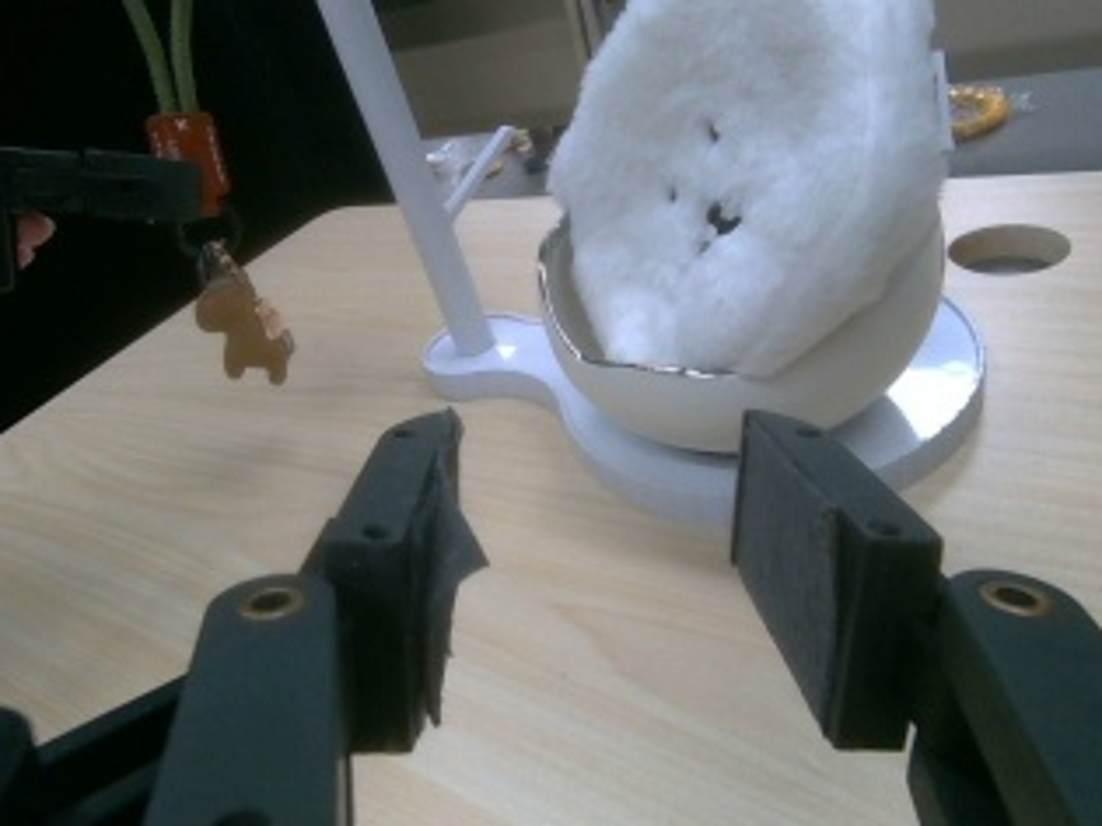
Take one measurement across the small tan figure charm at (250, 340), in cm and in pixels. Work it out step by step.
True size ≈ 6.0 cm
Edges: (206, 262), (275, 383)
Size in pixels = √((275 − 206)² + (383 − 262)²) = 139 px
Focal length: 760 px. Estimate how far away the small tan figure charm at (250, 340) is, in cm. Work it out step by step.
Distance from the camera = focal length × true size ÷ size in pixels = 760 × 6.0 ÷ 139 = 32.8 cm
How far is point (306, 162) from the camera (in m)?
1.30
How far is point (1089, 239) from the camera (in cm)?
34.8
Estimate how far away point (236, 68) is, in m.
1.19
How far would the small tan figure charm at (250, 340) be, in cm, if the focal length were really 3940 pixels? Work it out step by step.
Distance from the camera = focal length × true size ÷ size in pixels = 3940 × 6.0 ÷ 139 = 170.1 cm
